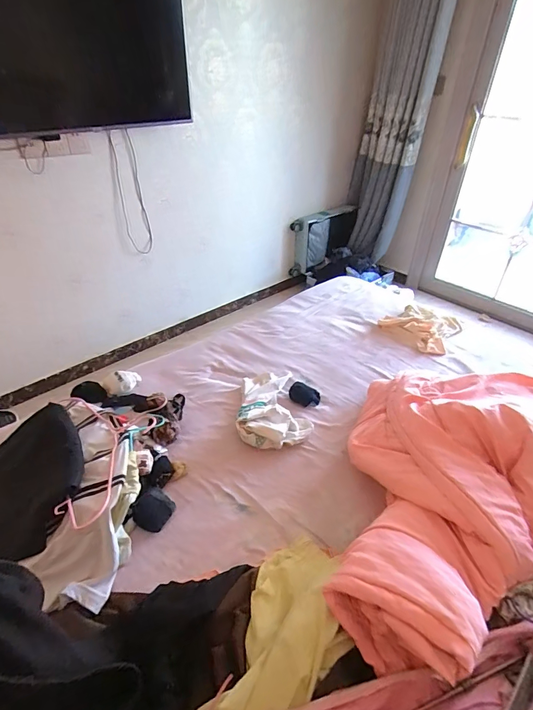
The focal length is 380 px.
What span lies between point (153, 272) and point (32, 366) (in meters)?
0.713

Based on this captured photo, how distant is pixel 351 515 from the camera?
2.802ft

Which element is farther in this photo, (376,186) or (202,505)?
(376,186)

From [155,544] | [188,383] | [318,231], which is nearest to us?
[155,544]

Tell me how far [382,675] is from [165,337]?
5.975 feet

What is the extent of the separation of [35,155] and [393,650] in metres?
1.744

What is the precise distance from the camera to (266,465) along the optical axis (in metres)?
0.949

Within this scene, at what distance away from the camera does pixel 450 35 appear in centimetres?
172.0

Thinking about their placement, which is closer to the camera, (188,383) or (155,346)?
(188,383)

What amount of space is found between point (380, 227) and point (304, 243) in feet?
1.539

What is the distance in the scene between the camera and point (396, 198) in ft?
7.238

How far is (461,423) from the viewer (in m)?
0.799

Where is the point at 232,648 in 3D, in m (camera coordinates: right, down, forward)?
(-0.057, 0.491, 0.632)

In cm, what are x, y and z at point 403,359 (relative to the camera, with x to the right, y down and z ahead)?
(46.9, 1.7, 129.5)

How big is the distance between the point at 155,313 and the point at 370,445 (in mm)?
1487

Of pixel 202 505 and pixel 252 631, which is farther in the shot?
pixel 202 505

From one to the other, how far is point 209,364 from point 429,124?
6.276 ft

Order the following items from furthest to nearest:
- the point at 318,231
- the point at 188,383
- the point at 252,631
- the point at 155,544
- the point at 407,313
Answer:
the point at 318,231, the point at 407,313, the point at 188,383, the point at 155,544, the point at 252,631

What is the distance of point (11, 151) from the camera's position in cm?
131.4

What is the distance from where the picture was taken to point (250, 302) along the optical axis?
2.409 meters

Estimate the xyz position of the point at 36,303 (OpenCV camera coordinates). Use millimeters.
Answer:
(-1018, -228, 1675)

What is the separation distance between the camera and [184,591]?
726 mm

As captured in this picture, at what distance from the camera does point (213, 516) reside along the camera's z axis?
845mm
